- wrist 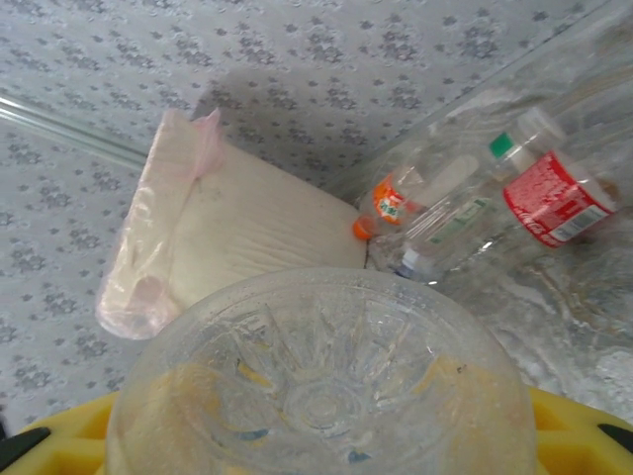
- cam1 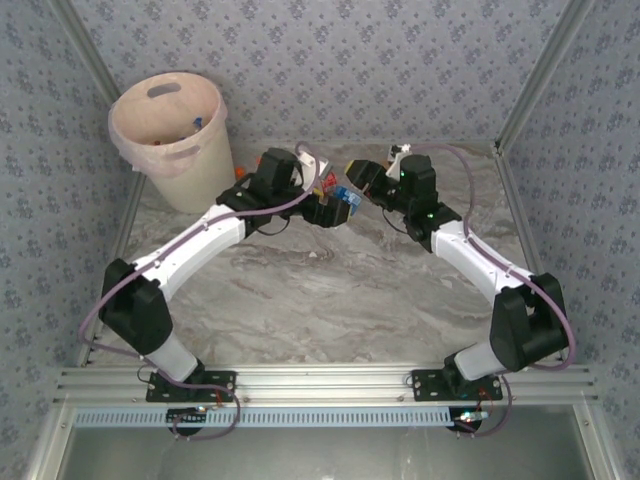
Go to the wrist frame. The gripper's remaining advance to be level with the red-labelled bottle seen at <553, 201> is 18.4 cm.
